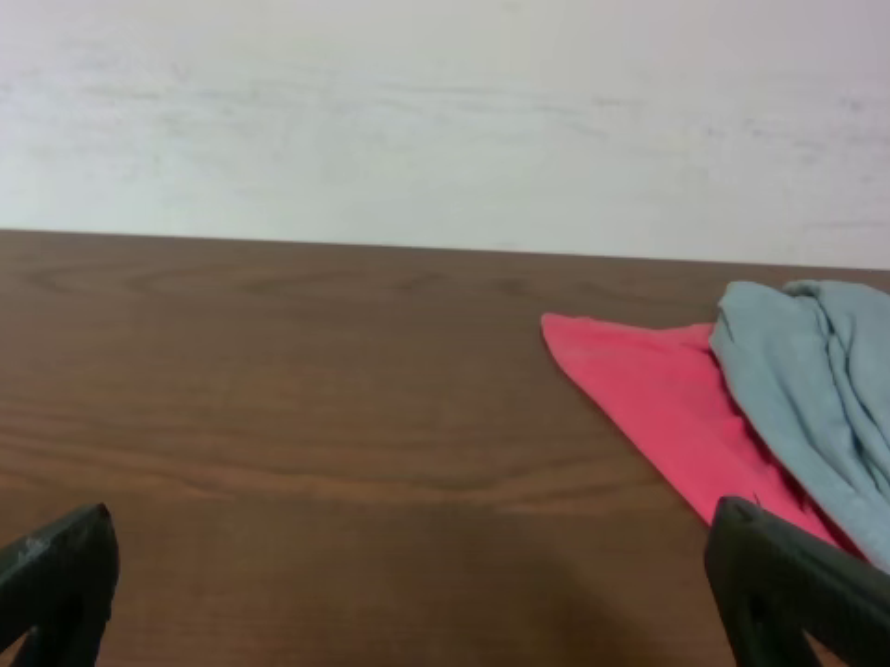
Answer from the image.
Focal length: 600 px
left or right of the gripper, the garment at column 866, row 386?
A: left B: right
B
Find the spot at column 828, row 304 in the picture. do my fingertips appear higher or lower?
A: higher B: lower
B
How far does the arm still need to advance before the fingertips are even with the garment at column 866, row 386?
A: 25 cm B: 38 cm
A
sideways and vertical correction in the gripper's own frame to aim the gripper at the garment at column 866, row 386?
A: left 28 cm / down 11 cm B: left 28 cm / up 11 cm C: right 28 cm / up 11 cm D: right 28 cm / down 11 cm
D
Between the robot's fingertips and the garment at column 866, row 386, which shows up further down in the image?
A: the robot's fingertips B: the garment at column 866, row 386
A
